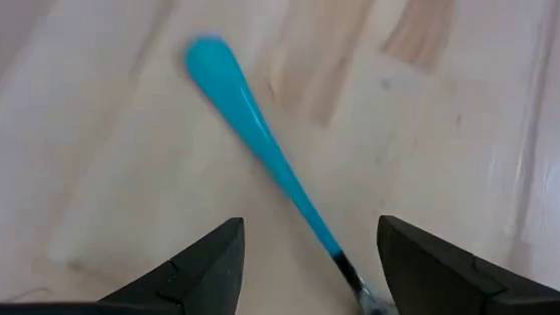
- fingertip distance (the handle @ (264, 136)) (centimeters): 5.6
